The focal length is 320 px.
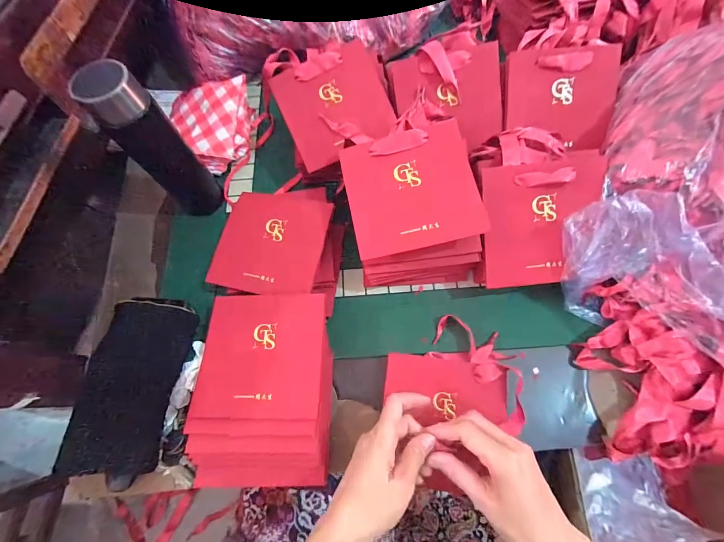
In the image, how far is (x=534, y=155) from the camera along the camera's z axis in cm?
36.4

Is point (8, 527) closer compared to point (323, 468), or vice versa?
point (323, 468)

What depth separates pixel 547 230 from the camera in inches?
14.53

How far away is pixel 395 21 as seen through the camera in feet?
1.808

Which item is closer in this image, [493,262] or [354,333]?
[493,262]

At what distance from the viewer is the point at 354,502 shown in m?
0.277

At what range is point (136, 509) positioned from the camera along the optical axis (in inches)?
30.26

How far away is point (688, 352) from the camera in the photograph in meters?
0.346

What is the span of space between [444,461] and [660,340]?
0.269 metres

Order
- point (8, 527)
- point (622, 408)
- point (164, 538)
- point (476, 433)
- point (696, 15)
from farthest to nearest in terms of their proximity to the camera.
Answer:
point (164, 538), point (8, 527), point (696, 15), point (622, 408), point (476, 433)

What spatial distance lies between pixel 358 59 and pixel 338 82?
0.039 m

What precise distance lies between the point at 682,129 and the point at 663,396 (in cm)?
28.2

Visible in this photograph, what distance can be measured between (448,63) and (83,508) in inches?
44.42

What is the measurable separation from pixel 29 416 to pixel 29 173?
0.895 m

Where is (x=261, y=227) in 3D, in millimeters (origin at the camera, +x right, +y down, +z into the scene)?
(-136, -58, 432)

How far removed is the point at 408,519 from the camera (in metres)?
0.437

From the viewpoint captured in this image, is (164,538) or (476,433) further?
(164,538)

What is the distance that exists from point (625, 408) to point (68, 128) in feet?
2.383

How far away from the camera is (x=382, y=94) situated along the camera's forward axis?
43.3 cm

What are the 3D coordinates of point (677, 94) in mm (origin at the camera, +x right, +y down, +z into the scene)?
(345, -193, 349)

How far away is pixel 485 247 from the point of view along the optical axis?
37.3 centimetres

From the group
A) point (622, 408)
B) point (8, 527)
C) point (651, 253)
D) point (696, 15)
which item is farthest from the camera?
point (8, 527)

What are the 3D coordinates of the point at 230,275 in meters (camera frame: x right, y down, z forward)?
(-0.170, 0.006, 0.414)
